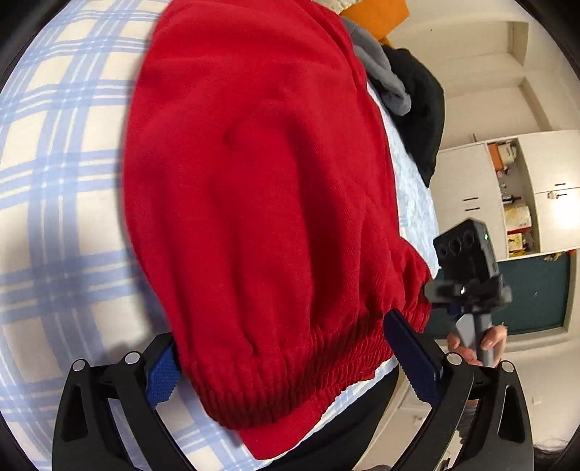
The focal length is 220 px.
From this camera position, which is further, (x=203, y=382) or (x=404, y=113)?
(x=404, y=113)

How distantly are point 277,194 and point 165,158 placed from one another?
5.7 centimetres

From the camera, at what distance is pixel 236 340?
8.9 cm

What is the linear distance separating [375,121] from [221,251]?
26.5 centimetres

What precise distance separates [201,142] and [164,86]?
50mm

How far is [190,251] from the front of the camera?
87mm

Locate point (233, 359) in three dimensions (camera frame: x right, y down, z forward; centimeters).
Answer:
(-2.5, 4.7, 8.6)

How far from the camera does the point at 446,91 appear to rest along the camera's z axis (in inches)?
51.70

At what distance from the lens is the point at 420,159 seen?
0.543 metres

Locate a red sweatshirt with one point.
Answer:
[253, 181]

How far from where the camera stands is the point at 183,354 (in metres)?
0.081

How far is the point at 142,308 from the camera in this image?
0.282 ft

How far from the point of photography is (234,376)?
0.084m

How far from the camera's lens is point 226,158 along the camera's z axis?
0.101 meters

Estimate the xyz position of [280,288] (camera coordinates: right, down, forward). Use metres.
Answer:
(-0.006, 0.017, 0.101)

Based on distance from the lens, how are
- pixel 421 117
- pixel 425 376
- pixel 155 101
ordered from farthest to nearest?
pixel 421 117 → pixel 155 101 → pixel 425 376

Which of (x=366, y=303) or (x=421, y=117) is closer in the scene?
(x=366, y=303)

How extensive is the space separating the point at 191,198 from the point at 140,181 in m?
0.029

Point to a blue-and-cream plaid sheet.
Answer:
(54,181)
